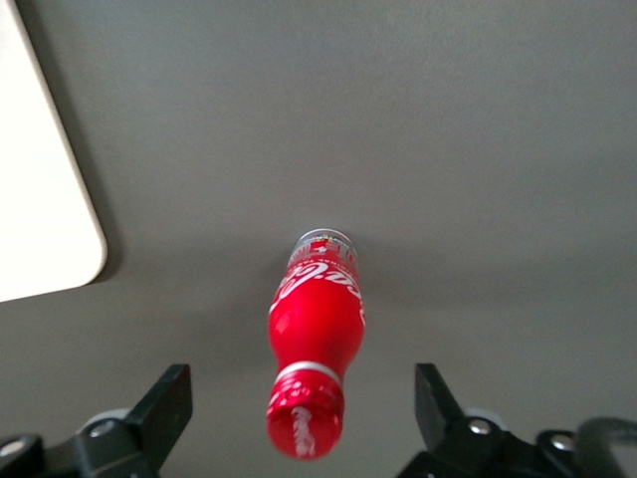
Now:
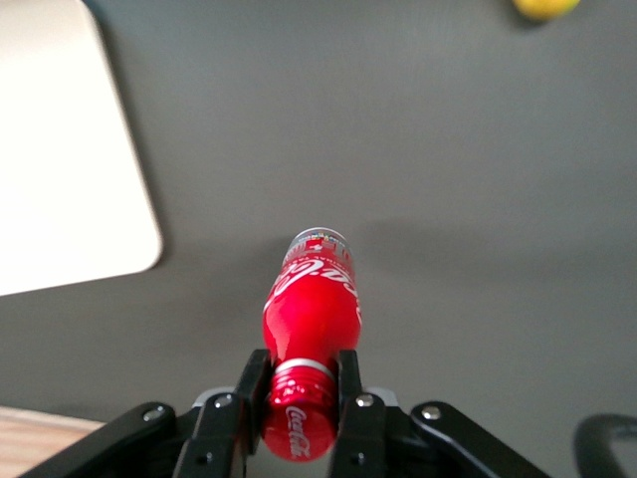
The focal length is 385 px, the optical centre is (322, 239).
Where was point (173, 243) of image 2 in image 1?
[121, 248]
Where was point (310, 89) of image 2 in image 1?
[290, 36]
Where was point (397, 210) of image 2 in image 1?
[412, 197]
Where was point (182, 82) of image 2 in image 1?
[119, 32]
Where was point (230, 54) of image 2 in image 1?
out of view
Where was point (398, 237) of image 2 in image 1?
[414, 233]
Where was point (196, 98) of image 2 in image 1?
[139, 53]
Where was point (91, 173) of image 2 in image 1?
[7, 159]
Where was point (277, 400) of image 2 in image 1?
moved
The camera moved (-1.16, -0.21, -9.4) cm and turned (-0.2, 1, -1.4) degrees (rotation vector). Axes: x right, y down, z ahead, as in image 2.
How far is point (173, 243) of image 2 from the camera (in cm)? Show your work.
Match in image 1: (121, 248)
Lens distortion: small
With the camera's turn undone = (121, 248) rotated by (0.2, -1, 1.4) degrees = (112, 242)
Shift in x = 112 - 173 = -61 px
Pixels from centre = 112 - 322 = -210 px
Depth = (focal length · move right - pixels from centre · move ahead) / shift = (385 · (-1.16) - (-210) · (-9.4)) / (-61) = (-446.6 - 1974) / (-61) = -2420.6 / (-61) = 39.7 cm
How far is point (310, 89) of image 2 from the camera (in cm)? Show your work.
Match in image 1: (290, 36)
Lens distortion: small
With the camera's turn undone = (290, 36) rotated by (0.2, -1, 1.4) degrees = (288, 33)
Shift in y = 33 - 89 = -56 px
Pixels from centre = 33 - 239 = -206 px
Depth = (focal length · move down - pixels from centre · move ahead) / shift = (385 · (-0.21) - (-206) · (-9.4)) / (-56) = (-80.85 - 1936.4) / (-56) = -2017.25 / (-56) = 36.0 cm
